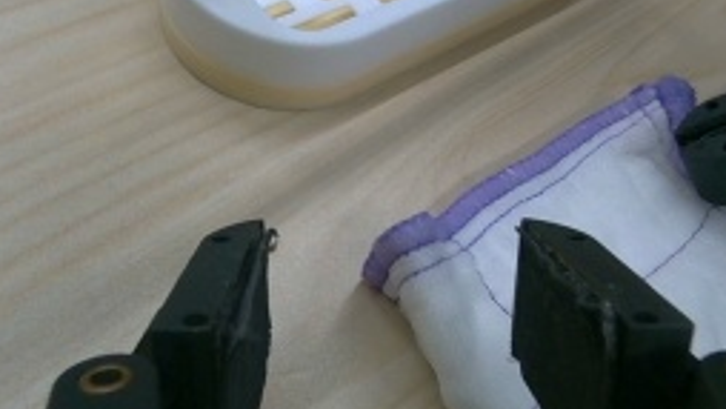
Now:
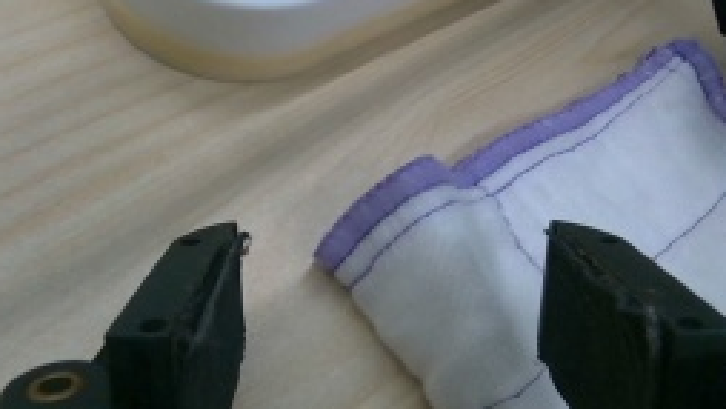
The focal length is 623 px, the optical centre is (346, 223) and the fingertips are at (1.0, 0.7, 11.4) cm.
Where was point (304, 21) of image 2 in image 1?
[348, 56]
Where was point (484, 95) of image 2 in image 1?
[511, 117]
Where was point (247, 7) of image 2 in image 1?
[298, 44]
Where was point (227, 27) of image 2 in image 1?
[280, 62]
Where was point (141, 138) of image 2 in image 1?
[208, 162]
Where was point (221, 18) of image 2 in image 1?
[275, 54]
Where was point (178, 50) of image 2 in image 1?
[237, 83]
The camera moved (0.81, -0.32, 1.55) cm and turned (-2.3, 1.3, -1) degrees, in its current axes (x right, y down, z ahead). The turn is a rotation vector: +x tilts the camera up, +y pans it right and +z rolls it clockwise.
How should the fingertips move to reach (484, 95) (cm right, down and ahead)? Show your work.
Same point in image 1: (511, 117)
Lens distortion: small
With the camera's turn undone = (511, 117) rotated by (2.3, -1.3, 1) degrees = (499, 95)
Parallax in x = 499 - 484 = 15 px
Pixels from centre = 499 - 346 = 153 px
Depth = (focal length * move right - pixels from centre * move ahead) / parallax = (623 * 0.81 - 153 * 1.55) / 15 = (504.63 - 237.15) / 15 = 267.48 / 15 = 17.8 cm
Right of the camera = (x - centre x) * depth / focal length = (484 - 346) * 17.8 / 623 = 3.9 cm
Down from the camera = (y - centre y) * depth / focal length = (95 - 223) * 17.8 / 623 = -3.7 cm
From the fingertips = (right, down, depth) - fingertips = (3.9, -3.7, 17.8) - (1.0, 0.7, 11.4) = (2.9, -4.4, 6.4) cm
Between the fingers? no
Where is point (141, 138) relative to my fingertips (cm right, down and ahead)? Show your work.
Same point in image 1: (208, 162)
Lens distortion: small
With the camera's turn undone = (208, 162) rotated by (2.3, -1.3, 1) degrees = (194, 134)
Parallax in x = 194 - 141 = 53 px
Pixels from centre = 194 - 346 = -152 px
Depth = (focal length * move right - pixels from centre * move ahead) / parallax = (623 * 0.81 - (-152) * 1.55) / 53 = (504.63 - (-235.6)) / 53 = 740.23 / 53 = 14.0 cm
Right of the camera = (x - centre x) * depth / focal length = (141 - 346) * 14.0 / 623 = -4.6 cm
Down from the camera = (y - centre y) * depth / focal length = (138 - 223) * 14.0 / 623 = -1.9 cm
From the fingertips = (right, down, depth) - fingertips = (-4.6, -1.9, 14.0) - (1.0, 0.7, 11.4) = (-5.6, -2.6, 2.6) cm
Between the fingers? no
